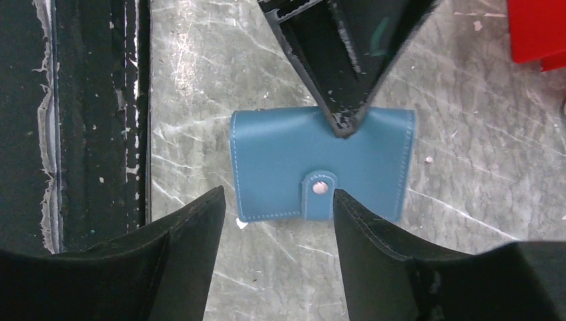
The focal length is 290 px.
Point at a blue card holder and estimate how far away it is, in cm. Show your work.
Position in the image: (294, 163)
Endpoints: (232, 164), (408, 164)
Size in the image = 408 − 232 = 176 px
Physical size ≈ 10.4 cm
Depth = focal length × physical size / size in the image = 290 × 10.4 / 176 = 17.1 cm
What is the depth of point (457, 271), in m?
0.04
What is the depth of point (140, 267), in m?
0.07
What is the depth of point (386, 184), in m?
0.18
